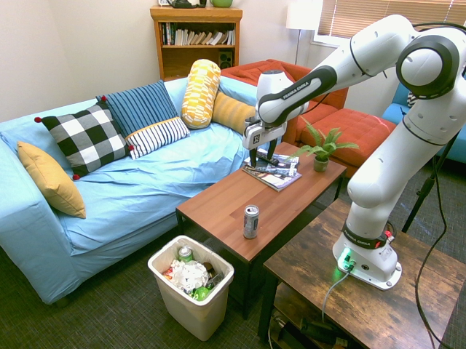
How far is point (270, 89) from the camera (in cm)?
91.5
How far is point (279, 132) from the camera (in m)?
1.08
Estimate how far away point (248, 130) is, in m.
0.98
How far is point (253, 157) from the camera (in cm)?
106.7
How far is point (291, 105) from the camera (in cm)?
79.4
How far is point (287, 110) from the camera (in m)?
0.81
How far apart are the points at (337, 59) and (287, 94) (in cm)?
14.8
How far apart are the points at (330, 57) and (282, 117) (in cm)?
19.6
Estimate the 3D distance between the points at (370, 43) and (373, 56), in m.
0.03
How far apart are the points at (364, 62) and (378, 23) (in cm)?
8.1
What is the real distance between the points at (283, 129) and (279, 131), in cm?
2.4
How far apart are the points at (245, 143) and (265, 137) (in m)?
0.09
